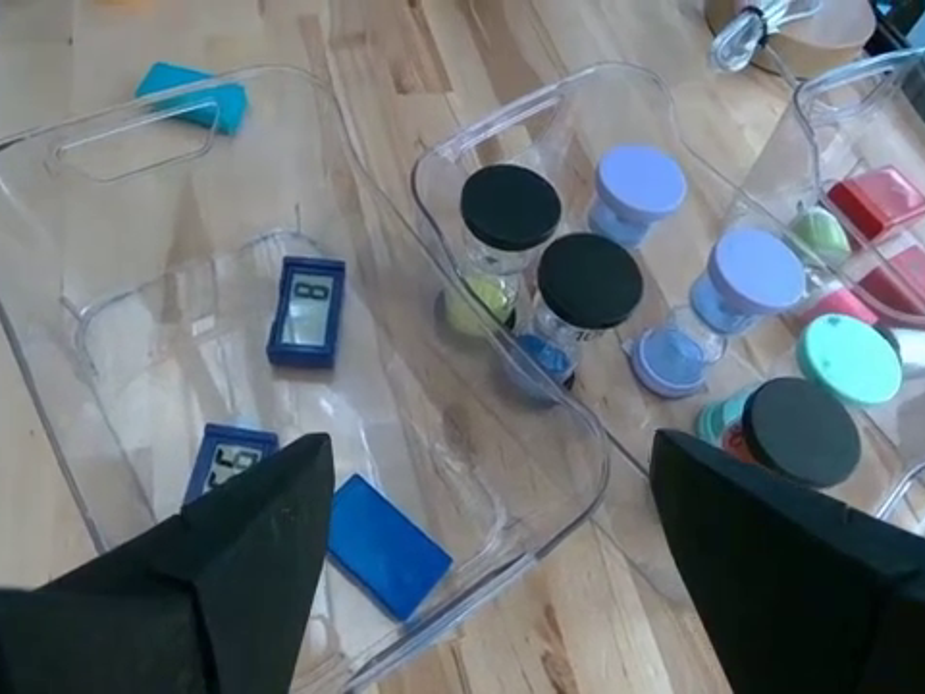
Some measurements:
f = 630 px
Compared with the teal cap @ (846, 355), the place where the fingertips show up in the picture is lower.
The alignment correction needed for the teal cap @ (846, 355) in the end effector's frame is 163 millimetres to the right and 41 millimetres down.
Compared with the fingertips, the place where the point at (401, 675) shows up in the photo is lower.
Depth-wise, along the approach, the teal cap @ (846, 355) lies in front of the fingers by 155 millimetres.
